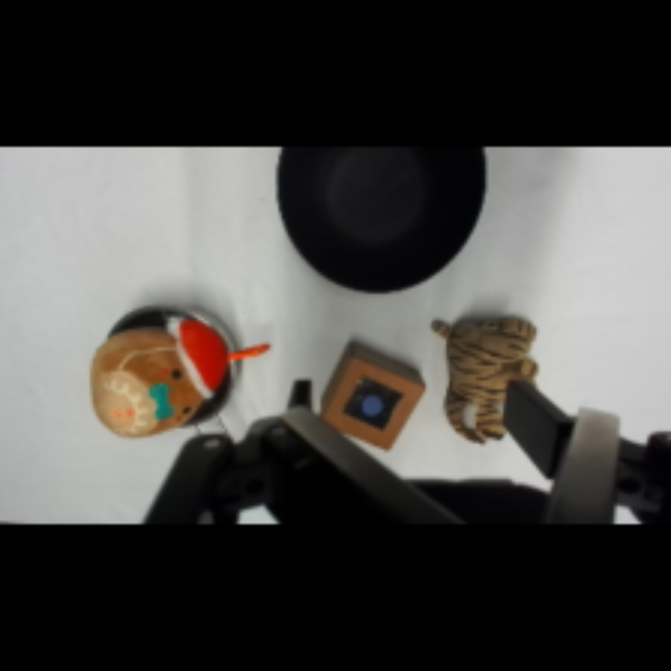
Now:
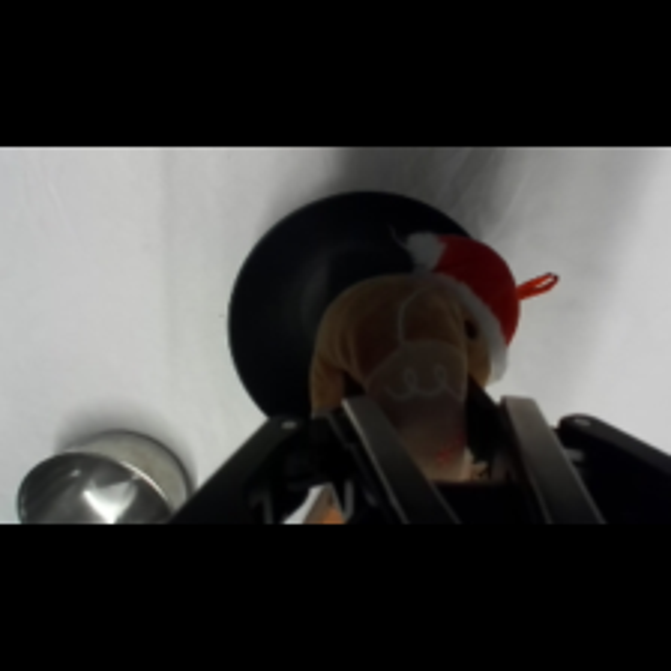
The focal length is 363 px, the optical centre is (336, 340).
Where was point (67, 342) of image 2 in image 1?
[135, 227]
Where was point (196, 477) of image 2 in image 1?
[239, 347]
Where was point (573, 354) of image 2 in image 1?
[543, 225]
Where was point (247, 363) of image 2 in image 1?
[289, 218]
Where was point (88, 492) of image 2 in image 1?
hidden
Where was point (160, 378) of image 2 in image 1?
[210, 257]
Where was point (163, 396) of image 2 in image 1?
[212, 274]
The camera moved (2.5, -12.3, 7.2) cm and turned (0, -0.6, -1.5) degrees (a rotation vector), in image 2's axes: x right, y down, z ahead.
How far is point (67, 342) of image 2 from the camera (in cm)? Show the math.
Match in image 1: (135, 227)
Lens distortion: small
Without the rotation = (135, 227) rotated by (0, 0.6, 1.5) degrees = (143, 222)
Shift in y = 222 − 342 = -120 px
Pixels from centre = 222 − 340 = -118 px
Depth = (focal length × move down − pixels from centre × move ahead) / shift = (363 × (-12.3) − (-118) × 7.2) / (-120) = (-4464.9 − (-849.6)) / (-120) = -3615.3 / (-120) = 30.1 cm
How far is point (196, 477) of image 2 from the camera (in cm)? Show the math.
Match in image 1: (239, 347)
Lens distortion: small
Without the rotation = (239, 347) rotated by (0, 0.6, 1.5) degrees = (243, 344)
Shift in y = 344 − 477 = -133 px
Pixels from centre = 344 − 340 = 4 px
Depth = (focal length × move down − pixels from centre × move ahead) / shift = (363 × (-12.3) − 4 × 7.2) / (-133) = (-4464.9 − 28.8) / (-133) = -4493.7 / (-133) = 33.8 cm
